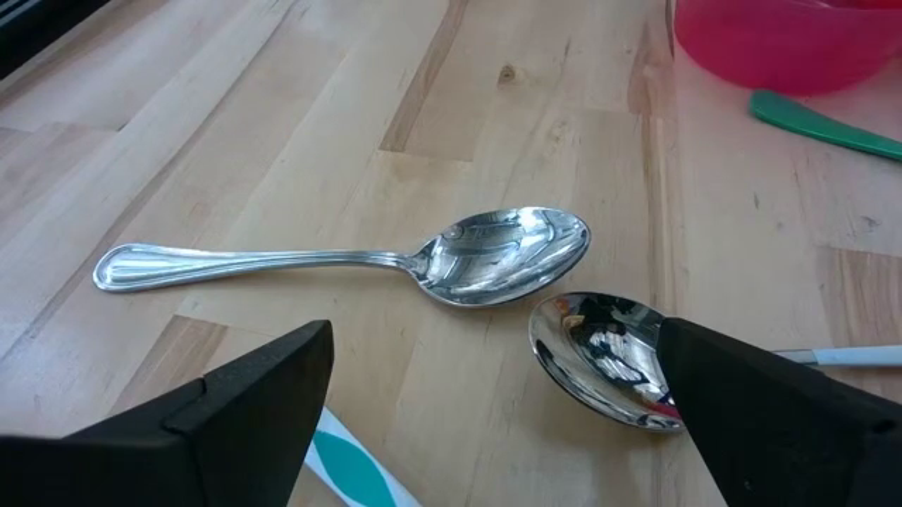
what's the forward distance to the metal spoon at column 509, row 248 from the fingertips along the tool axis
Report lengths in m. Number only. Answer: 0.05
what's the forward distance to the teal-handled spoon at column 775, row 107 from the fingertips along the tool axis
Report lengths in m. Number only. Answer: 0.12
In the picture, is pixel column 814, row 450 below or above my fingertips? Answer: below
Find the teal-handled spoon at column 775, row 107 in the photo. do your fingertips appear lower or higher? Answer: lower
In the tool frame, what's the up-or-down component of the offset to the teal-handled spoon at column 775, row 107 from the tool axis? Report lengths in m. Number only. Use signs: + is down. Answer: -0.05
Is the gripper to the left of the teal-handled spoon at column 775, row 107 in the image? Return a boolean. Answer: true
